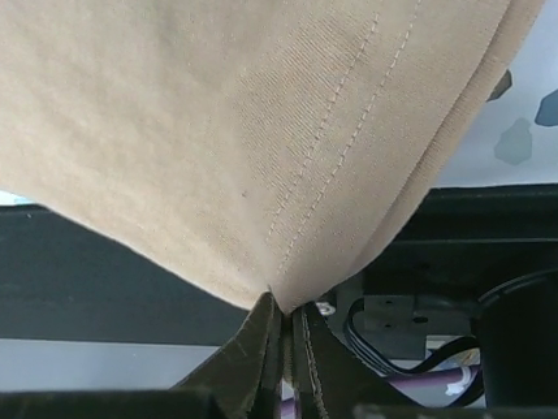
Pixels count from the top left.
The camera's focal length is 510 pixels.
Input: Measure how far the spot at pixel (494, 346) and the spot at pixel (132, 318) are from each other. Answer in centimetres.
Output: 17.0
Input: Calculate the distance from the spot at pixel (87, 338) to the spot at pixel (533, 318). Answer in centimetres.
Output: 23.0
Input: Between the spot at pixel (488, 375) and the spot at pixel (37, 271), which is further from where the shot was taken?
Output: spot at pixel (37, 271)
Input: What's the range from the camera to the spot at pixel (533, 318) in centimetres?
Output: 14.2
Input: Can you tell how far the spot at pixel (132, 318) is from the camera in centimetres?
Output: 25.0
Input: How far off is the spot at pixel (186, 128) from the spot at pixel (37, 271) in centimetres?
Output: 12.5
